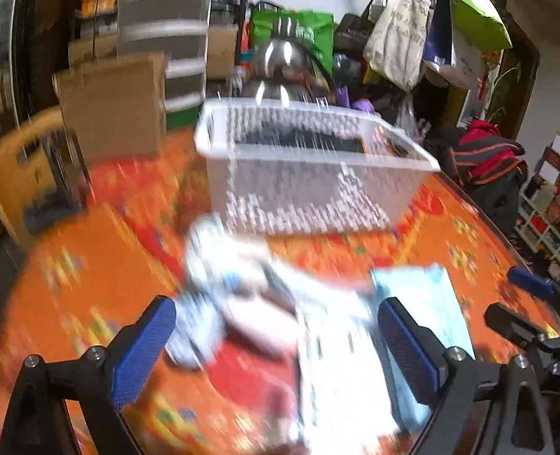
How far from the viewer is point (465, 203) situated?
0.505m

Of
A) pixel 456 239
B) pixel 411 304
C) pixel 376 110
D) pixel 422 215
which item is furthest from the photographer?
pixel 376 110

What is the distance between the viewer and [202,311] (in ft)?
0.612

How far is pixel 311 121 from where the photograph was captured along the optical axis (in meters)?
0.431

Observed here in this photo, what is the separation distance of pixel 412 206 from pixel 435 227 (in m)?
0.062

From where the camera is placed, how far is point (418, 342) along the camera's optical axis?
0.243ft

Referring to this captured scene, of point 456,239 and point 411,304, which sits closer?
point 411,304

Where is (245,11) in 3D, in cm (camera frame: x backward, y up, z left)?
(-78.6, 88.8, 14.0)

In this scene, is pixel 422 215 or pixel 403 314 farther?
pixel 422 215

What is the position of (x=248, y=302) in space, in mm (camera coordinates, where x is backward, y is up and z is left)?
(-211, -63, 26)

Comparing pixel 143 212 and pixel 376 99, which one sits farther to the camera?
pixel 376 99

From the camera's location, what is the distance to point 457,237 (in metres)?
0.396

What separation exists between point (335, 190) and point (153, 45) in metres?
0.518

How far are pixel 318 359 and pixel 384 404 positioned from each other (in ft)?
0.249

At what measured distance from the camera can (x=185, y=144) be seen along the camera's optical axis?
529 millimetres

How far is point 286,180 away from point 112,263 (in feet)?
0.751

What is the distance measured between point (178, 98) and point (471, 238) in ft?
2.380

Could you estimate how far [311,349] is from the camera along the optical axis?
21.1cm

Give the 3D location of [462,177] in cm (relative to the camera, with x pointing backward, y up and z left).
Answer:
(-75.8, 18.0, -66.1)

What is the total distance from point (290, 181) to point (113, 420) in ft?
0.833

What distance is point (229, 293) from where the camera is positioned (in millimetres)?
197

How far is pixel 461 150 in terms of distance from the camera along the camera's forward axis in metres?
0.761

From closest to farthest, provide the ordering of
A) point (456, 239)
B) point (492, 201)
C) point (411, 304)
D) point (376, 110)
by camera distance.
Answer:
point (411, 304)
point (456, 239)
point (492, 201)
point (376, 110)
